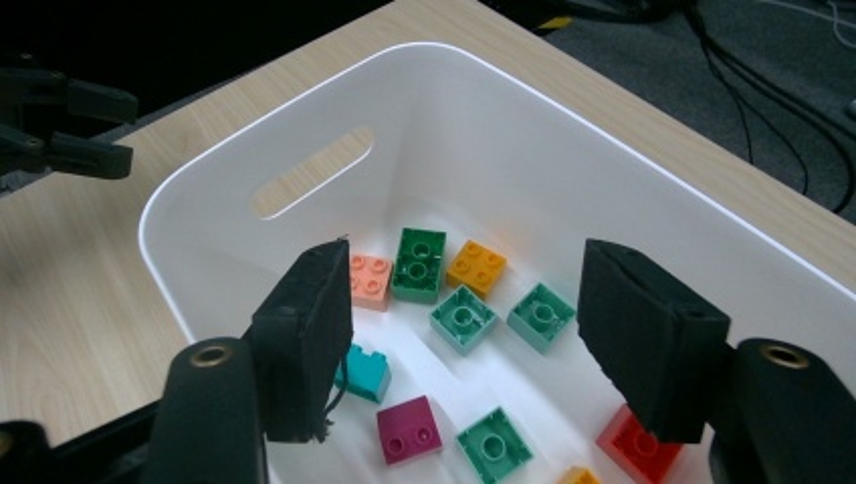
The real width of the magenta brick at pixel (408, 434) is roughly 32 mm.
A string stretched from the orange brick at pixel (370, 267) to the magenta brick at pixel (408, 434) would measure 110 mm.
